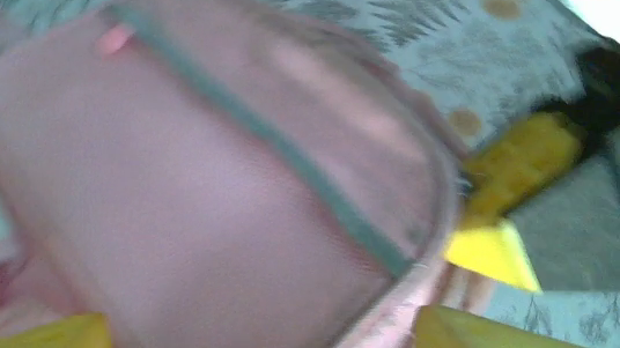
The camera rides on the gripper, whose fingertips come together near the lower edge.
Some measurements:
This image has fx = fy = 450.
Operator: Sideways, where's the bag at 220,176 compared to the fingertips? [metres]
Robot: 0.016 m left
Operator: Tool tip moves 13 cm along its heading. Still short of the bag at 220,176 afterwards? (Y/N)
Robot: N
